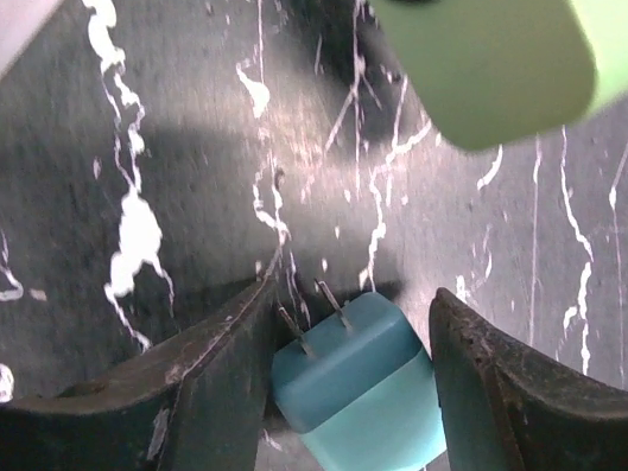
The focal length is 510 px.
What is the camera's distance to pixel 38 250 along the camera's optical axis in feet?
0.46

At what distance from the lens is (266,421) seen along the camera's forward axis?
0.16 metres

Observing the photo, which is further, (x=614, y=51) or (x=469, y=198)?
(x=469, y=198)

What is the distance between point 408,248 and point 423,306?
0.79 inches

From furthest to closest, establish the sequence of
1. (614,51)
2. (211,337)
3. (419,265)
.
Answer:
(419,265)
(211,337)
(614,51)

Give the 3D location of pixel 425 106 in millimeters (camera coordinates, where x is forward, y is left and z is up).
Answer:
(110, -24, 28)

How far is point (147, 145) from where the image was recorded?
5.60 inches

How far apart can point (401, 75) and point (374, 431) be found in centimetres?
10.3

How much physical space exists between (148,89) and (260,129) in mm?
31

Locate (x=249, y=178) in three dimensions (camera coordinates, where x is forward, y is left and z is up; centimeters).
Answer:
(14.8, 1.8, 1.6)

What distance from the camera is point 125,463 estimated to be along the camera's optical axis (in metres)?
0.06

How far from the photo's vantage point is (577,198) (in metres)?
0.17

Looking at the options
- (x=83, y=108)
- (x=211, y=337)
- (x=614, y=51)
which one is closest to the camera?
(x=614, y=51)

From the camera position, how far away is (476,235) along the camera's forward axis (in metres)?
0.17

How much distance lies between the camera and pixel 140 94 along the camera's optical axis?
5.52 inches

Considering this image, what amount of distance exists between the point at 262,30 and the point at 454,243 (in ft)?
0.28

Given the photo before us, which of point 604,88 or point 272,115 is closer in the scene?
point 604,88

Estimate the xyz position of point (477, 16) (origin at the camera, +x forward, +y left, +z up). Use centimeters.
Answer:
(8.4, -2.8, 3.7)

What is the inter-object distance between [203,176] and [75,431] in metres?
0.10

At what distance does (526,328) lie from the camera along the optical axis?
0.568ft

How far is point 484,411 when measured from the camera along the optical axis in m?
0.08

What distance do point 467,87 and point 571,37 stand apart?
26mm
